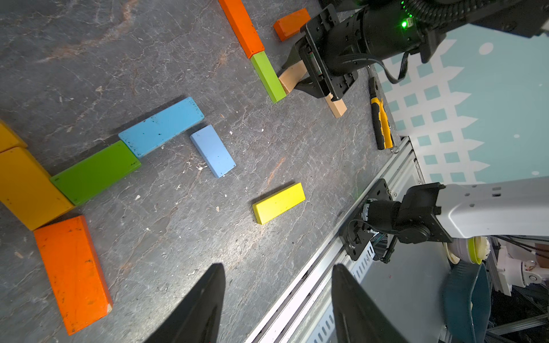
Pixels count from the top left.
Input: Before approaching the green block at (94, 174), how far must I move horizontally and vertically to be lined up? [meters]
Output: Adjust 0.171 m left and 0.000 m up.
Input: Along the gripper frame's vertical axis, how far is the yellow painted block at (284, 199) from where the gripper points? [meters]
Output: It's 0.087 m down in the gripper's frame.
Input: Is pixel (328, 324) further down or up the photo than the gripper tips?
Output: In the photo, pixel (328, 324) appears further down.
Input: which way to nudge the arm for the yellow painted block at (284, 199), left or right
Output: Pretty sure it's right.
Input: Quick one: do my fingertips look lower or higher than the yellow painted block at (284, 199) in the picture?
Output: The fingertips are lower in the picture.
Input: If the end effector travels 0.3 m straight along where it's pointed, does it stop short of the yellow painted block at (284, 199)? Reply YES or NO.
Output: NO
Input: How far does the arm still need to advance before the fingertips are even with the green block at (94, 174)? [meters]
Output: 0.095 m forward.
